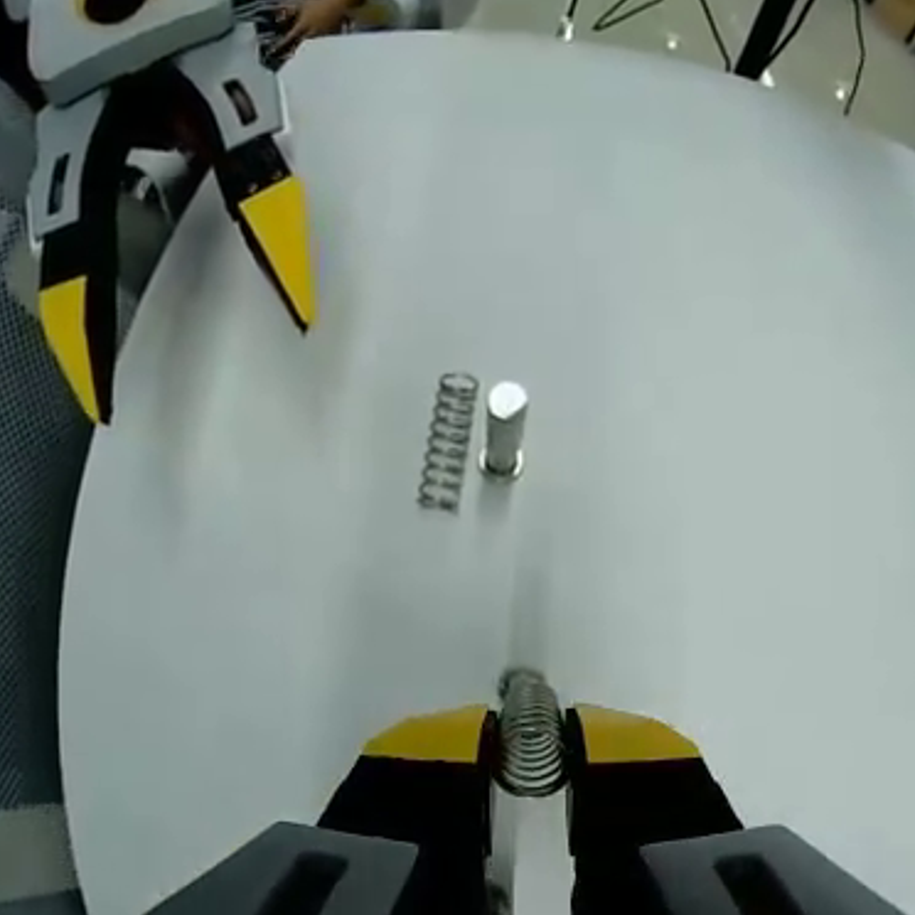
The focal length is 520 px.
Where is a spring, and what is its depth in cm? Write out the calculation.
Position in the image: (451, 429)
Edges: (437, 510), (461, 374)
Span in the image = √((461 − 437)² + (510 − 374)²) = 138 px
True span ≈ 5.7 cm
Depth = focal length × true span ÷ span in the image = 520 × 5.7 ÷ 138 = 21.5 cm
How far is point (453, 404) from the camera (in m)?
0.207
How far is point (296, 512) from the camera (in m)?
0.192
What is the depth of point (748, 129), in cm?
28.1
